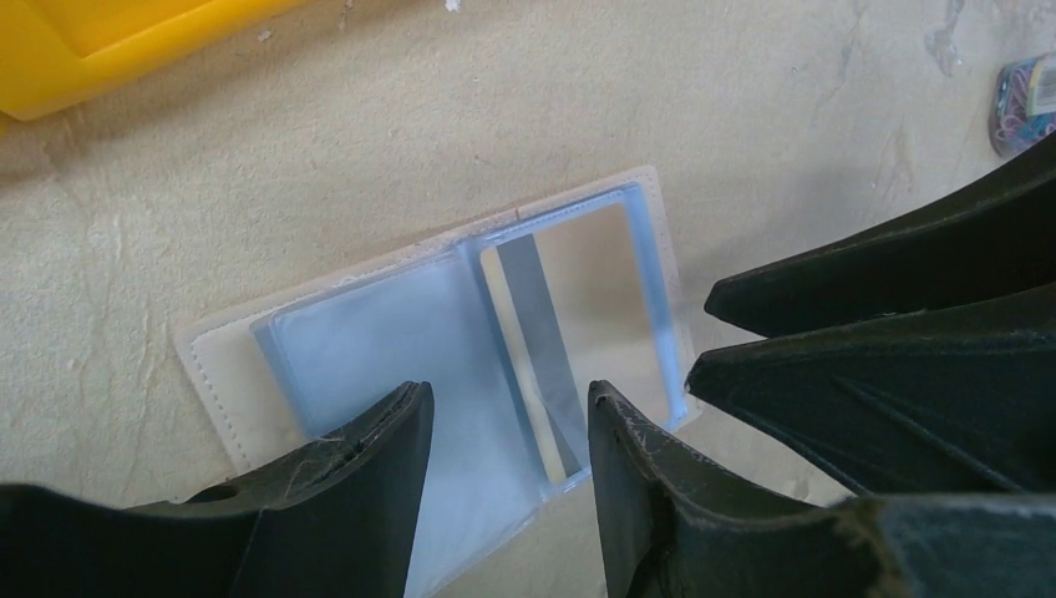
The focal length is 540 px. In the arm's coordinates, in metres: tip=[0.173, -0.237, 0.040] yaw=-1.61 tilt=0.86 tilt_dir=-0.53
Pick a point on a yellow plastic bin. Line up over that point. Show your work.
Yellow plastic bin: at (79, 44)
Going straight down, the gripper lands at: (477, 378)
Gap right in the image ≈ -0.086 m
Gap up in the image ≈ 0.075 m
Image right, in the arm's axes = (cos(yaw), sin(yaw)) = (cos(-1.61), sin(-1.61)) = (-0.039, -0.999)
Image up, in the arm's axes = (-sin(yaw), cos(yaw)) = (0.999, -0.039)
Move = gap right · image right + gap up · image up = -0.086 · (-0.039, -0.999) + 0.075 · (0.999, -0.039) = (0.078, 0.083) m
New position = tip + move = (0.173, -0.237) + (0.078, 0.083) = (0.251, -0.154) m
Length of the move = √(0.078² + 0.083²) = 0.114 m
Lined up before the move (within 0.02 m)? 0.114 ≥ 0.02, so no
